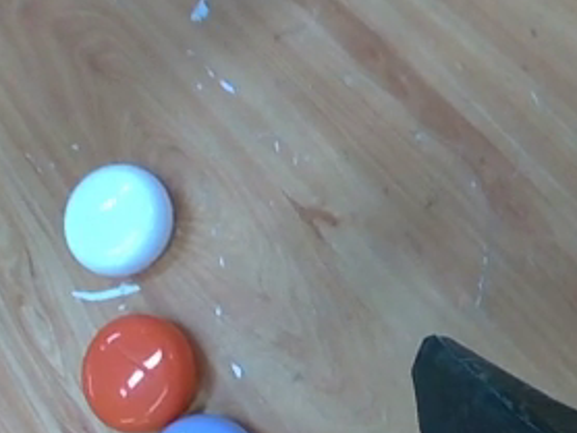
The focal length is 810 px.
Q: Find the depth of the surface at (264, 133).
1: 17.6 cm
2: 35.2 cm
3: 70.1 cm
4: 8.9 cm
A: 2: 35.2 cm
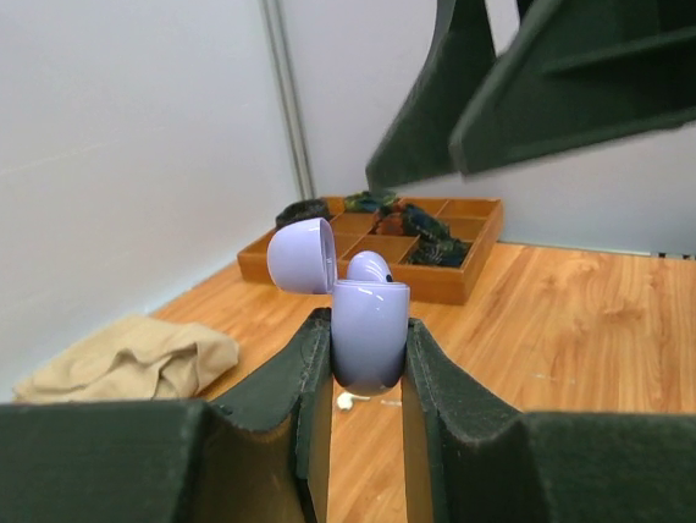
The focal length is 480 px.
Q: Find the depth of the surface at (303, 149).
1: 208.9 cm
2: 306.7 cm
3: 142.2 cm
4: 96.8 cm
A: 4: 96.8 cm
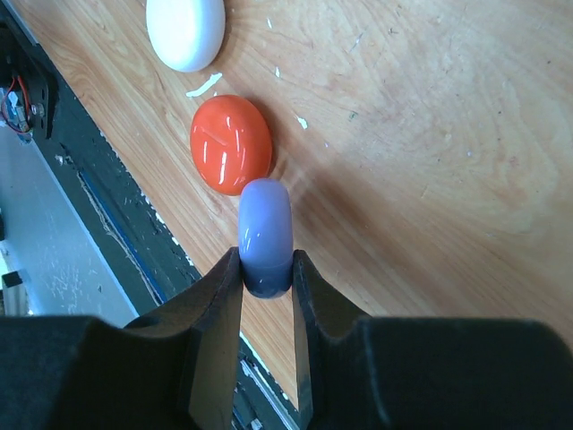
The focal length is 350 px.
Q: Find the depth of the surface at (382, 219).
1: 7.0 cm
2: 14.2 cm
A: 2: 14.2 cm
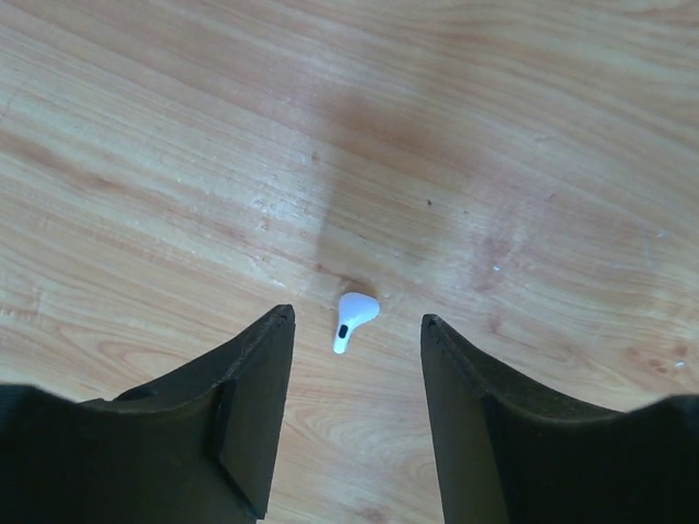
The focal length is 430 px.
Q: Find the depth of the surface at (376, 95).
1: 22.5 cm
2: 14.4 cm
3: 35.2 cm
A: 2: 14.4 cm
